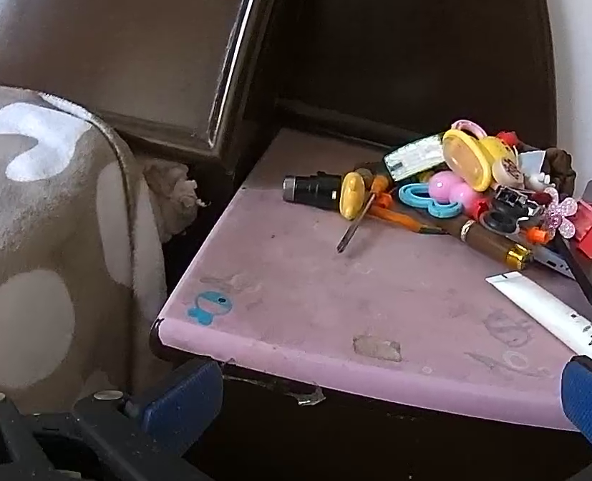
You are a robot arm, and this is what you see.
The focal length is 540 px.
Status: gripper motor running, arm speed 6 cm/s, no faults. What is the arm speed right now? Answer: The arm speed is 6 cm/s.
Need depth of the white tube at (570, 328) from the camera. (in cm) Answer: 29.1 centimetres
What's the depth of pixel (364, 113) in this frame, in cm? Answer: 57.6 centimetres
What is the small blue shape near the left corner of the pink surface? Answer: It is a picture of a fish.
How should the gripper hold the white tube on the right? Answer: Grip it gently around the middle so the contents don't get squeezed out.
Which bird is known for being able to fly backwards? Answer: The hummingbird is known for being able to fly backwards.
the depth at pixel (123, 134), in cm? Answer: 40.2 centimetres
Could you work out the distance between pixel (456, 450) and the white tube at (570, 328), in cm? Answer: 10.2 centimetres
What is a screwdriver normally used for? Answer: Turning screws
